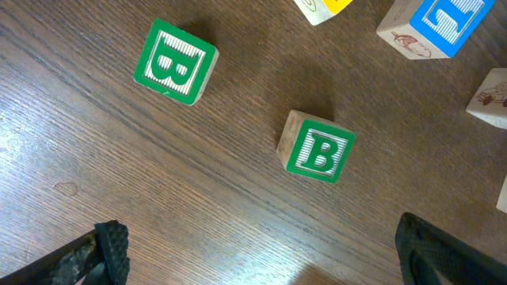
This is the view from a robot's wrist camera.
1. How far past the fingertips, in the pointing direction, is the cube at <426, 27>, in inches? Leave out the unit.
2.5
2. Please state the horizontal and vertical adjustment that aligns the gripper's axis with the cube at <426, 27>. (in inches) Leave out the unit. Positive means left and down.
(-3.3, -2.7)
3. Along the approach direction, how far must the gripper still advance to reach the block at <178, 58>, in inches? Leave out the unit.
2.0
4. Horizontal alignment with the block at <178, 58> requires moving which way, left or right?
left
